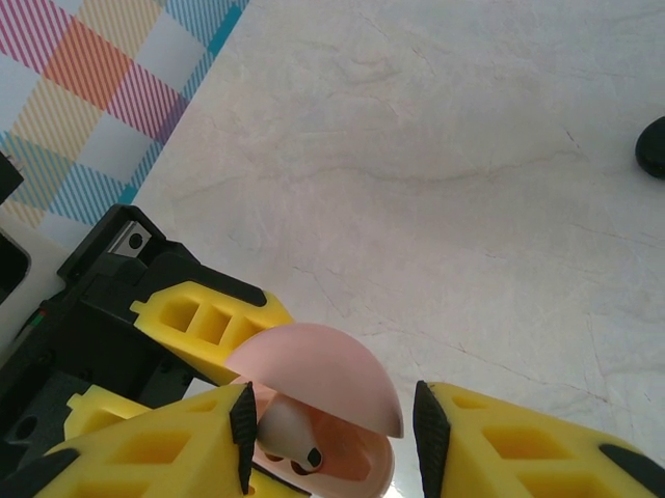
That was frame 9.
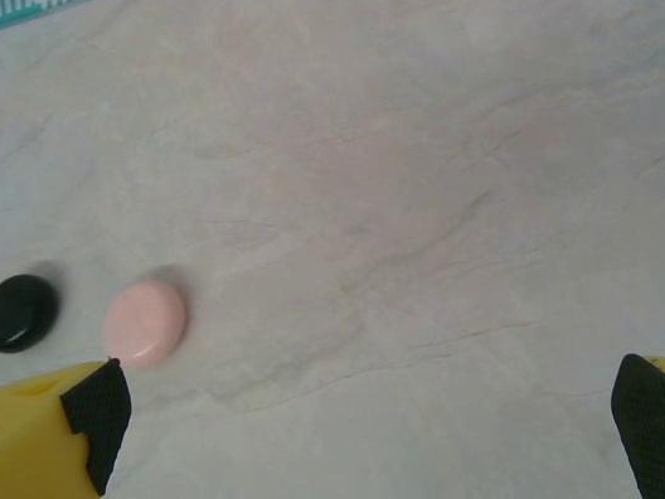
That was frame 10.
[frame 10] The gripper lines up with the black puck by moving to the left.
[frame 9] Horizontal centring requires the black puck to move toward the left.
